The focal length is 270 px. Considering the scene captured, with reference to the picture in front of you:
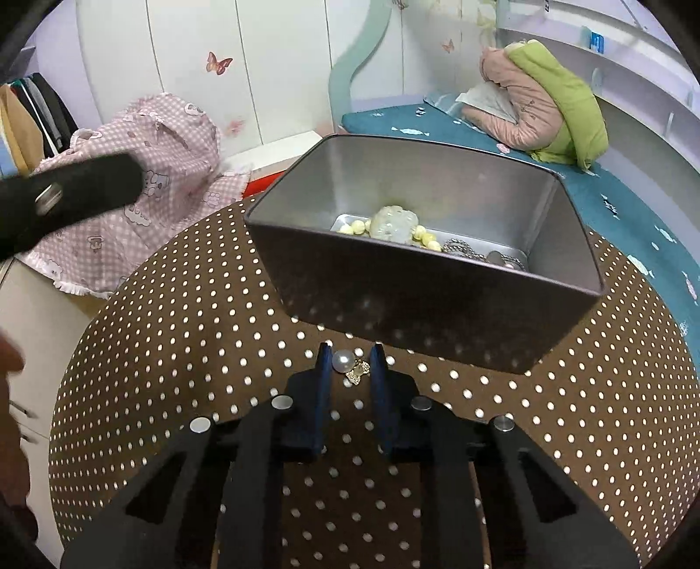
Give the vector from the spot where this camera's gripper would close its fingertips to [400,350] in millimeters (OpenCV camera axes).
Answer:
(25, -4, 3)

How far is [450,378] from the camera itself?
120 millimetres

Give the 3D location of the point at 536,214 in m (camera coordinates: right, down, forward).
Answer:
(0.112, -0.042, 0.129)

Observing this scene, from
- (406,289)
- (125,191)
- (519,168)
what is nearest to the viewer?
(125,191)

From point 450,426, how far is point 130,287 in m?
0.255

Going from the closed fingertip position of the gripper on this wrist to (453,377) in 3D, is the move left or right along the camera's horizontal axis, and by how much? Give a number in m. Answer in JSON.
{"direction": "right", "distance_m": 0.050}

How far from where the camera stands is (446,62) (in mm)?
1079

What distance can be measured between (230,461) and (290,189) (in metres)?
0.119

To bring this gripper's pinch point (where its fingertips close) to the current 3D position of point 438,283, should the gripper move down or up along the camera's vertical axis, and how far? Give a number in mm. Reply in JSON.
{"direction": "up", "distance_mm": 37}

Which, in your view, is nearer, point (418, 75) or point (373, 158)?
point (373, 158)

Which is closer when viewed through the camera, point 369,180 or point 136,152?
point 369,180

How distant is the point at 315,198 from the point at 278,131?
4.184ft

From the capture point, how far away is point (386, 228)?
6.43 inches

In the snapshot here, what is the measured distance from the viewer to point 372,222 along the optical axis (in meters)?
0.170

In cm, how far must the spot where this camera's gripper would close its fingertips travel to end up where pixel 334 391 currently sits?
1.8

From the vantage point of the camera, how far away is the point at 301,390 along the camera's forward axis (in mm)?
86

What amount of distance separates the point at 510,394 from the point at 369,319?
0.082 metres

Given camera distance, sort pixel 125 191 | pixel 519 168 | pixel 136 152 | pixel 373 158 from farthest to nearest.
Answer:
pixel 136 152, pixel 373 158, pixel 519 168, pixel 125 191

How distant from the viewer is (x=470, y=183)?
0.443 feet

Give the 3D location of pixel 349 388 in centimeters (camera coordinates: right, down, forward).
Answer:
(0.0, 4.9, 12.3)

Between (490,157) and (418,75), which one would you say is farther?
(418,75)

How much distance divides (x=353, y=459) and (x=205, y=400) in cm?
8.3

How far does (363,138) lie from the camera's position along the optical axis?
0.447 feet

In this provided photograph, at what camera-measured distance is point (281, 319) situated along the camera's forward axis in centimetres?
15.1

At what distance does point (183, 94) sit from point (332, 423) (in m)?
1.371

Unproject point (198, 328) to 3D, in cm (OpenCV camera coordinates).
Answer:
(-9.6, 2.7, 15.3)

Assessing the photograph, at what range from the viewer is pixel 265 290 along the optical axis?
166mm
